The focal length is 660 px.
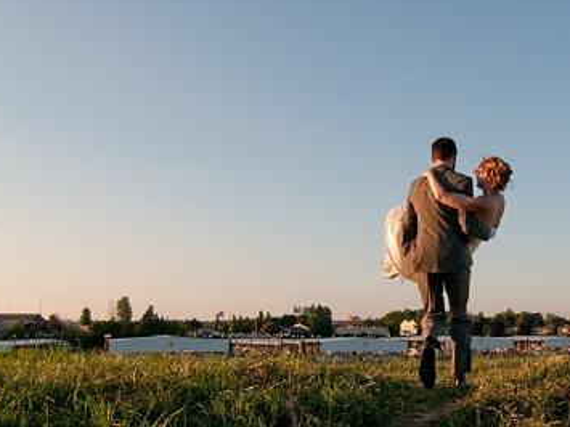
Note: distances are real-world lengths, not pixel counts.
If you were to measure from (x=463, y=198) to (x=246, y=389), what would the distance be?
9.43ft

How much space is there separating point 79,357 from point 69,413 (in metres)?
2.72

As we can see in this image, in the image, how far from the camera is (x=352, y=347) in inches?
428

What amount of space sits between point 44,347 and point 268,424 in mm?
5155

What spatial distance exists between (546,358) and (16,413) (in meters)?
5.08

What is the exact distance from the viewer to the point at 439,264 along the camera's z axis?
22.2 ft

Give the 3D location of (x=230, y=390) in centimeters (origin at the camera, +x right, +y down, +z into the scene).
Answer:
(-44, 160, 597)

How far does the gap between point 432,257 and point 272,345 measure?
3.77m

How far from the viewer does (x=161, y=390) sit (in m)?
5.96

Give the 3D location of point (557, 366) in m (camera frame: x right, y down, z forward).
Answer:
(2.73, 1.55, 6.10)

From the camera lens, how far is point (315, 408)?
567cm

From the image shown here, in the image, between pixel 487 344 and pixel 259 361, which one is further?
pixel 487 344

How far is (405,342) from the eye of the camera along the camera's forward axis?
910cm

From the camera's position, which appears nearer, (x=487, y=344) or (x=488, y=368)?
(x=488, y=368)

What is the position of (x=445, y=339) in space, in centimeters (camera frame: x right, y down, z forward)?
(184, 145, 720)

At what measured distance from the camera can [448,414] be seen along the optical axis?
568 centimetres

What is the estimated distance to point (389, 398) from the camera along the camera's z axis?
247 inches

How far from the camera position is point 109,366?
23.7ft

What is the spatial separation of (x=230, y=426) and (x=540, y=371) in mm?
3036

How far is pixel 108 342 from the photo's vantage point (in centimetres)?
998
